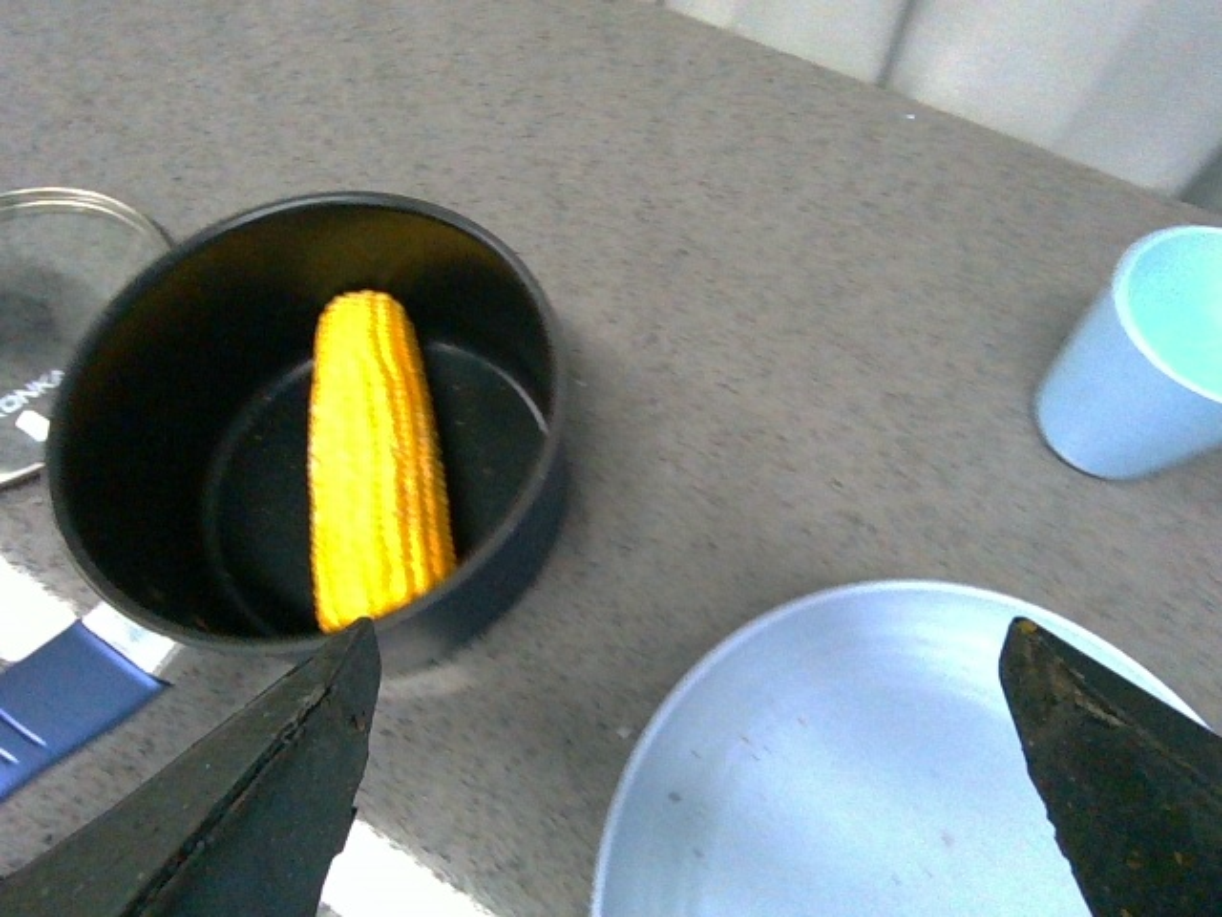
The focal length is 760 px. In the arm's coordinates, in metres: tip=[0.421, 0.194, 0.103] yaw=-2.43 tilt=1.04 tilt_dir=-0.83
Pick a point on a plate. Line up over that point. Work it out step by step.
Plate: at (833, 768)
Spot straight below the gripper: (652, 795)
Offset right in the picture: about 0.065 m
Offset up in the picture: about 0.011 m
Picture right, in the arm's axes = (cos(yaw), sin(yaw)) = (cos(-2.43), sin(-2.43)) = (-0.757, -0.653)
Picture up, in the arm's axes = (-sin(yaw), cos(yaw)) = (0.653, -0.757)
Move = offset right * picture right + offset up * picture up = 0.065 * (-0.757, -0.653) + 0.011 * (0.653, -0.757) = (-0.042, -0.051) m
Target = tip + move = (0.421, 0.194) + (-0.042, -0.051) = (0.379, 0.143) m
Length of the move = sqrt((-0.042)^2 + (-0.051)^2) = 0.066 m
Lined up to begin with (within 0.02 m)? 0.066 >= 0.02, so no
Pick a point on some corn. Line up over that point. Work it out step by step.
Corn: at (379, 511)
Spot straight below the gripper: (652, 795)
Offset right in the picture: about -0.098 m
Offset up in the picture: about 0.091 m
Picture right, in the arm's axes = (cos(yaw), sin(yaw)) = (cos(-2.43), sin(-2.43)) = (-0.757, -0.653)
Picture up, in the arm's axes = (-sin(yaw), cos(yaw)) = (0.653, -0.757)
Move = offset right * picture right + offset up * picture up = -0.098 * (-0.757, -0.653) + 0.091 * (0.653, -0.757) = (0.134, -0.005) m
Target = tip + move = (0.421, 0.194) + (0.134, -0.005) = (0.555, 0.189) m
Length of the move = sqrt(0.134^2 + (-0.005)^2) = 0.134 m
Lined up to begin with (within 0.02 m)? 0.134 >= 0.02, so no
